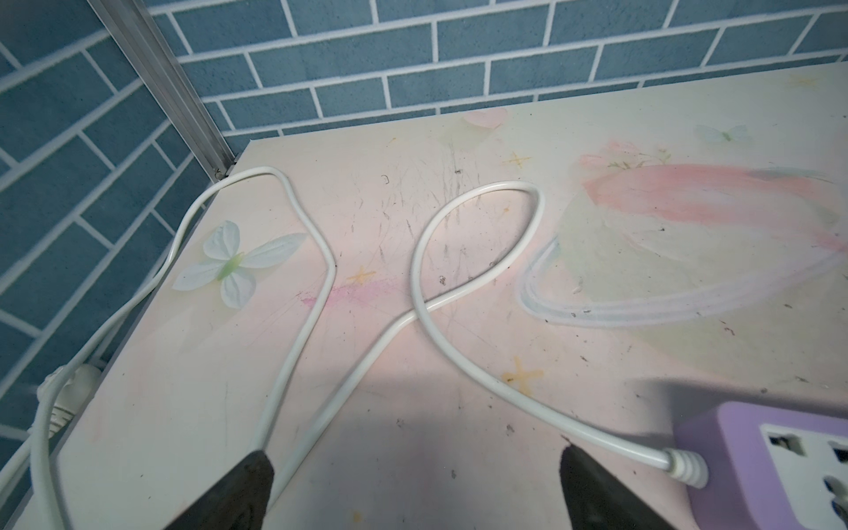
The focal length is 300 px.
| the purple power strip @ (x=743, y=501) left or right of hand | right |
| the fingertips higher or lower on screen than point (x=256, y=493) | higher |
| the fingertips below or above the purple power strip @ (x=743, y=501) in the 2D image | above |
